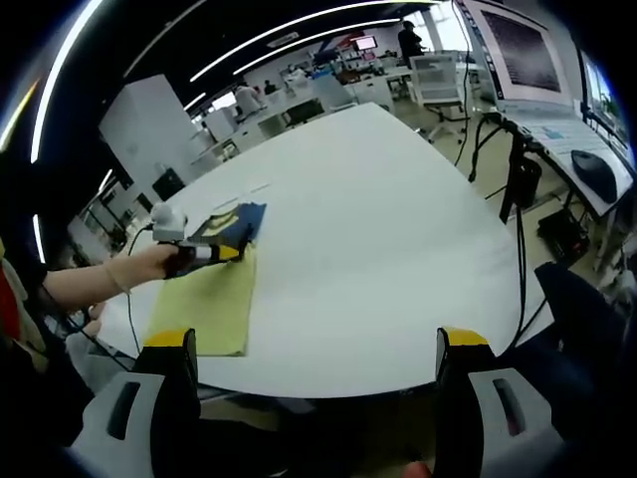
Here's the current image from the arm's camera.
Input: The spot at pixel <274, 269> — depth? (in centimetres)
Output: Depth: 37.9 cm.
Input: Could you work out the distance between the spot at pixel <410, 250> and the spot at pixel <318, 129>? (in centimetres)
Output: Around 78.3 cm.
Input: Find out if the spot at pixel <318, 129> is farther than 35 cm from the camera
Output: Yes.
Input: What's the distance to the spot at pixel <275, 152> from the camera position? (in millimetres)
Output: Looks like 870 mm.
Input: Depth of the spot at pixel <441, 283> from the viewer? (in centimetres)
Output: Maybe 23.5 cm.
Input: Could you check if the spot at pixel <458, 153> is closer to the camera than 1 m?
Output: No.
